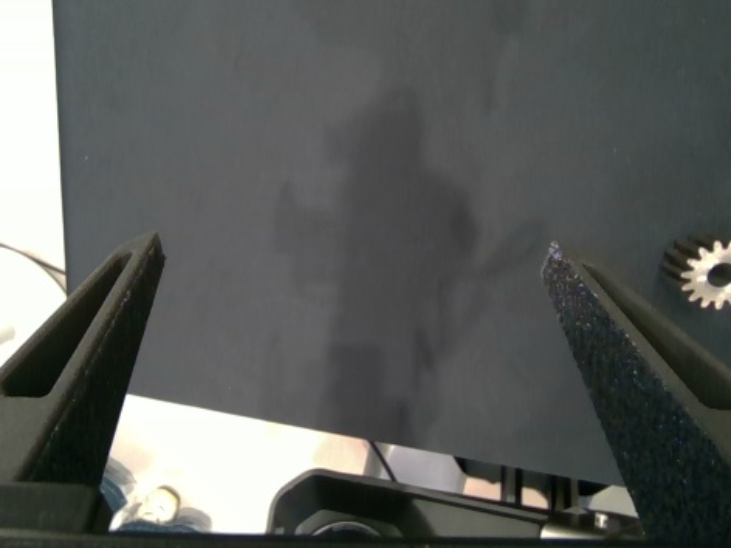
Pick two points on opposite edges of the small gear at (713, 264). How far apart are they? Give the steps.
Actual span ≈ 3.9 cm
Endpoints: (708, 305), (716, 240)
Span in pixels = √((716 - 708)² + (305 - 240)²) = 65 px
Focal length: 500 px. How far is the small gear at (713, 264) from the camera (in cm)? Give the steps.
Depth = focal length × actual span / span in pixels = 500 × 3.9 / 65 = 30.0 cm
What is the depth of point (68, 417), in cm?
7.4
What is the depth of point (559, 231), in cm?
32.1
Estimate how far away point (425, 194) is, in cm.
32.8
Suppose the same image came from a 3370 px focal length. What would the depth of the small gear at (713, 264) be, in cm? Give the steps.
Depth = focal length × actual span / span in pixels = 3370 × 3.9 / 65 = 202.2 cm
